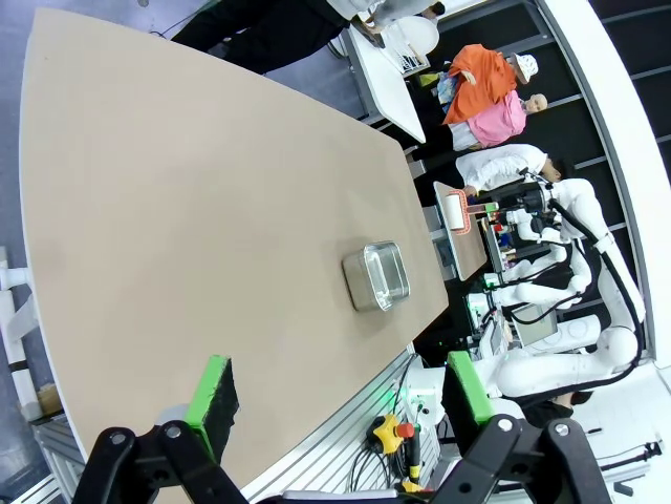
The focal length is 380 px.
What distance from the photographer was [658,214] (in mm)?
3051

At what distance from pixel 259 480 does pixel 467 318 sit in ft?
5.608

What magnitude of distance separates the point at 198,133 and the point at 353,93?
3210mm

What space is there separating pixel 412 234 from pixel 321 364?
2.113ft

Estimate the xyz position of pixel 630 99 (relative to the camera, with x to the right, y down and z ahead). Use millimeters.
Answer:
(3205, -1709, 2948)

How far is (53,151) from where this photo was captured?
0.291m

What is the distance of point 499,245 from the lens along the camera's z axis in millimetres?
4386

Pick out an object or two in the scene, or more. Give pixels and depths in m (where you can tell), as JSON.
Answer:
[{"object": "pan", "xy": [377, 275]}, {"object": "table", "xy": [190, 210], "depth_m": 0.434}]

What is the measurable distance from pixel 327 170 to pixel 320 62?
2605mm

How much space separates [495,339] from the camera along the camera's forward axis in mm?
2397

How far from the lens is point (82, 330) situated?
0.284m

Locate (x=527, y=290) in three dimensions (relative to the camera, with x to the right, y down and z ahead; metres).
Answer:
(1.091, 0.181, 1.946)

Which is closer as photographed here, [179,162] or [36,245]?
[36,245]

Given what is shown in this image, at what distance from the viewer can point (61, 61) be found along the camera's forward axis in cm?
30.3

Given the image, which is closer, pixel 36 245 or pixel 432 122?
pixel 36 245

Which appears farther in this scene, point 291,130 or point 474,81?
point 474,81

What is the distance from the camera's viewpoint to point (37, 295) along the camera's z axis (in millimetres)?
254

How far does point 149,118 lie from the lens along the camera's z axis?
16.00 inches
